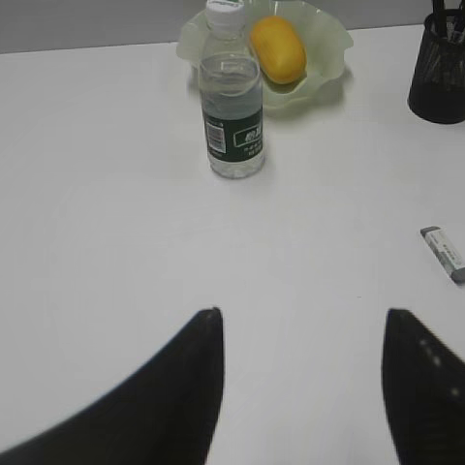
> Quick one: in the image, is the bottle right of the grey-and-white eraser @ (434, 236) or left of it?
Left.
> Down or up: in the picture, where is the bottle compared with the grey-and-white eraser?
Up.
